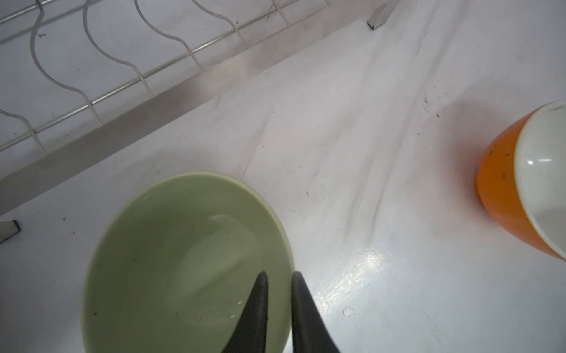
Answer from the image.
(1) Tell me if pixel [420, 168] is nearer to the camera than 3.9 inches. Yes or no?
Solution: no
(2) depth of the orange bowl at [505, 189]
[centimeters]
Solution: Roughly 15.2 centimeters from the viewpoint.
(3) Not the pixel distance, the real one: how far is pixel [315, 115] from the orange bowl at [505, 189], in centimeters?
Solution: approx 15.8 centimeters
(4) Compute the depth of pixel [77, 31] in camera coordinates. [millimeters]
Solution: Close to 180 millimeters.
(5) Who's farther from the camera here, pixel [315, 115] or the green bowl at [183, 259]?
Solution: Pixel [315, 115] lies farther out.
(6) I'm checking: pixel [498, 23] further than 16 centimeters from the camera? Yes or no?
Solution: yes
